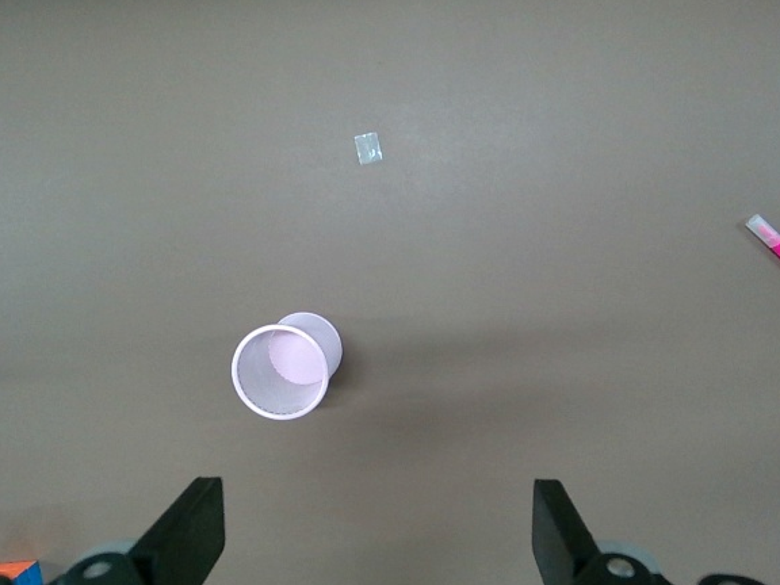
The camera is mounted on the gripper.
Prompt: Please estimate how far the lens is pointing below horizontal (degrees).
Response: 80

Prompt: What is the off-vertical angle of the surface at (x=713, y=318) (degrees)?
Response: 90

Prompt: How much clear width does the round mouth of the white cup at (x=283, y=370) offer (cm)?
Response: 7.9

